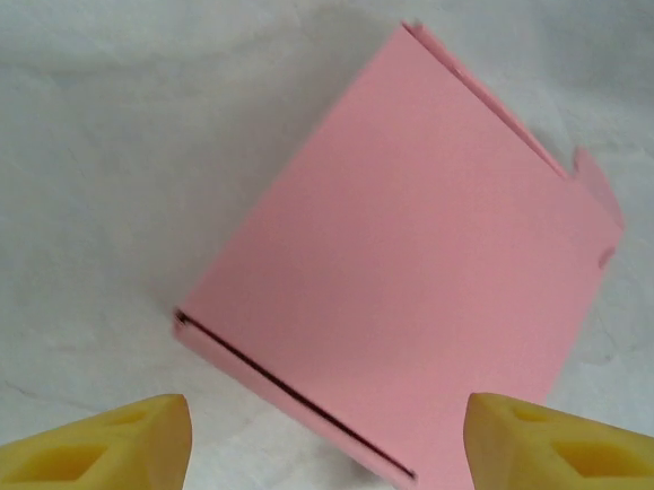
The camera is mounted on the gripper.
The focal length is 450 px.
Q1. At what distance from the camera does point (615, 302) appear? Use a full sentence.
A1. The distance from the camera to point (615, 302) is 260 millimeters.

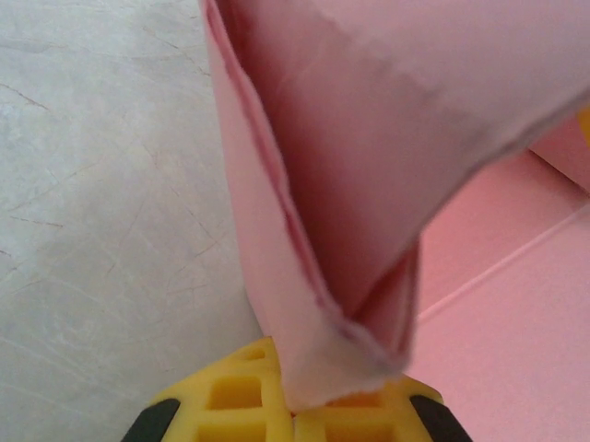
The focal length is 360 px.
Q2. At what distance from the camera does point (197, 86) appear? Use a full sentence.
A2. The distance from the camera to point (197, 86) is 147 millimeters.

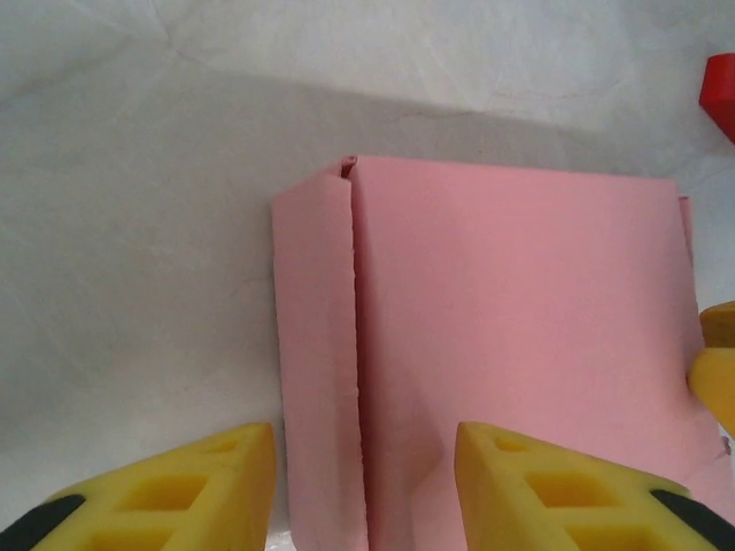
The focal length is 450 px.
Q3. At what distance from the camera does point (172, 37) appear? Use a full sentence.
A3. The distance from the camera to point (172, 37) is 118 millimeters.

